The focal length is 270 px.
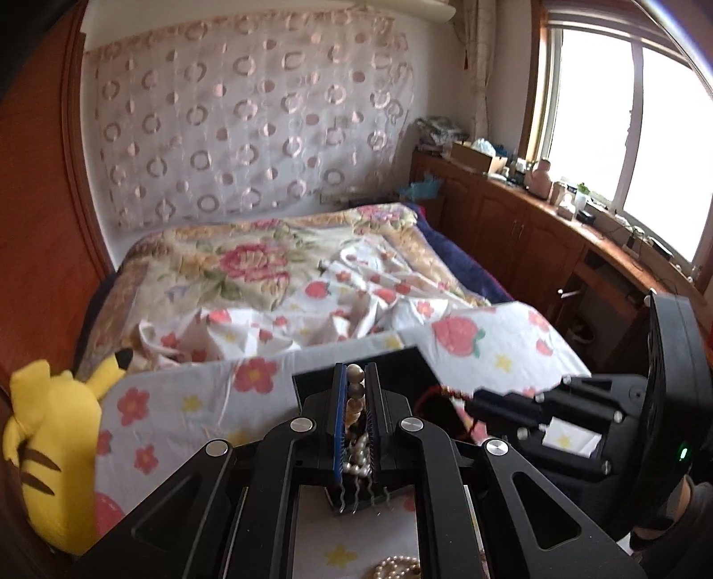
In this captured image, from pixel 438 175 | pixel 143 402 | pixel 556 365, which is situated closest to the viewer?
pixel 143 402

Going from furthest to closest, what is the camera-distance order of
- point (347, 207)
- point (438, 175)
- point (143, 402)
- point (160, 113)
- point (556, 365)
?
1. point (347, 207)
2. point (438, 175)
3. point (160, 113)
4. point (556, 365)
5. point (143, 402)

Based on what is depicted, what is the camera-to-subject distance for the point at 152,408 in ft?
0.774

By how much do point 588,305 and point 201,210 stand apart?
260.7 centimetres

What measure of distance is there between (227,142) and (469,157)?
158.2 centimetres

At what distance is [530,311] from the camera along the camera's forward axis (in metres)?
0.414

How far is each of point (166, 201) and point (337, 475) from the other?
2.074m

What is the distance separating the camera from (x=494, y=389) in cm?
29.4

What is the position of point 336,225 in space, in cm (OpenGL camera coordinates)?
(-9.0, 35.4, -121.6)

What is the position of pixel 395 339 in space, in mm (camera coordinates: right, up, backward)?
(51, -47, -351)

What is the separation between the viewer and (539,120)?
4.099ft

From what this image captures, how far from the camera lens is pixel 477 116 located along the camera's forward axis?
1.523m

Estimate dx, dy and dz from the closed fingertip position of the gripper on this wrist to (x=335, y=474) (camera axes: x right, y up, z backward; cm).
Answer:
(-0.5, -1.1, 6.7)

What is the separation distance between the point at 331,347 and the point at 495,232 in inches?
58.02

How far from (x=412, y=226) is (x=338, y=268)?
0.475 metres

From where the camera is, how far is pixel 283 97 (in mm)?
1369

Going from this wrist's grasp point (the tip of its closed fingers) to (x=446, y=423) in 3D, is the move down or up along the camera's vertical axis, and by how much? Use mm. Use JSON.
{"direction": "down", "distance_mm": 76}

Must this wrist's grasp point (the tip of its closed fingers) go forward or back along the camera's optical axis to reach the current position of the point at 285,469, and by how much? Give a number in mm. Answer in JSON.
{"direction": "back", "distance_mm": 74}

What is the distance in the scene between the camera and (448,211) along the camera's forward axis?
5.823ft

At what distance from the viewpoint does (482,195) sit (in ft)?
4.772

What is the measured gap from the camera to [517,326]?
0.382 meters

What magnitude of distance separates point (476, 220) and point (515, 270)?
0.418 meters

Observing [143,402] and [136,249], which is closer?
[143,402]

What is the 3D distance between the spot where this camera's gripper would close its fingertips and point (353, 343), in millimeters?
210

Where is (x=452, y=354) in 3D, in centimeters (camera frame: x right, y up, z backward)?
(12.4, -6.6, -33.6)

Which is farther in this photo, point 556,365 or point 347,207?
point 347,207

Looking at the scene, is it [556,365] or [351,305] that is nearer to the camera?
[556,365]
